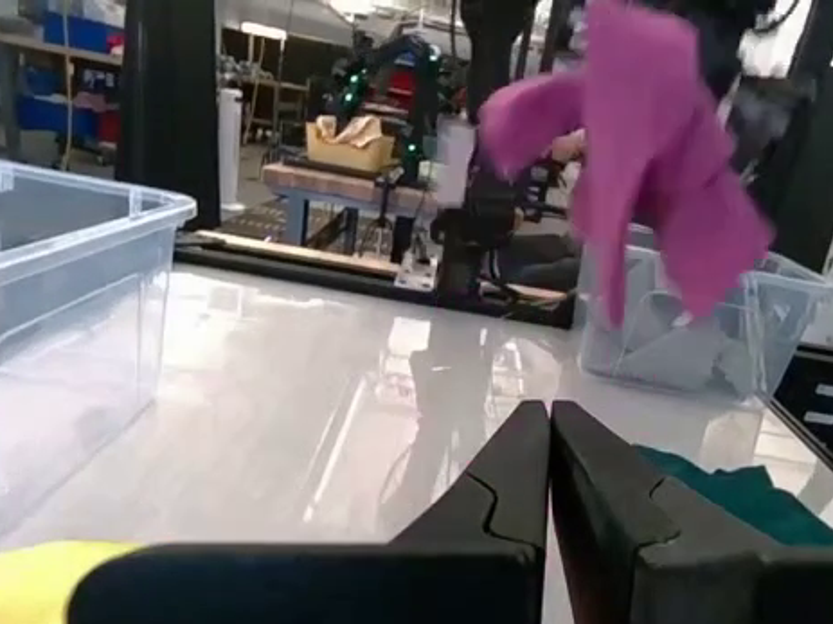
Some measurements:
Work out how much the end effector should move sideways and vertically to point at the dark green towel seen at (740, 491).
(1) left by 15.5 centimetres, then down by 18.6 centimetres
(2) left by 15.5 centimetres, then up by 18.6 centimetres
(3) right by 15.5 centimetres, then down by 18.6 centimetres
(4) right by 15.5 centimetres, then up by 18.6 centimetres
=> (3)
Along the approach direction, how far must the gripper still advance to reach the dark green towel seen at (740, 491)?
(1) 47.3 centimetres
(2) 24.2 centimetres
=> (2)
